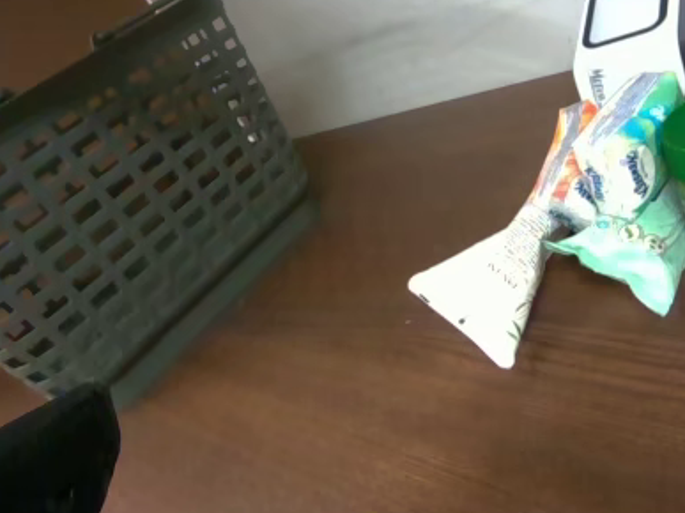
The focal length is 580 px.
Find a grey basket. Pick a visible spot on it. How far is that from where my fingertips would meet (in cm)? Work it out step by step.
Where the fingertips would meet: pixel (399, 415), depth ≈ 9.5 cm
Grey basket: pixel (76, 223), depth ≈ 49.2 cm
Ahead = object depth − fingertip depth = 49.2 − 9.5 = 39.7 cm
Right of the fingertips ≈ -27.8 cm
Down from the fingertips ≈ -1.9 cm
Distance = √(ahead² + right² + down²) = √(39.7² + (-27.8)² + (-1.9)²) = 48.5 cm
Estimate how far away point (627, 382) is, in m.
0.290
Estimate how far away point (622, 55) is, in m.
0.482
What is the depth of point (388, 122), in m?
0.850
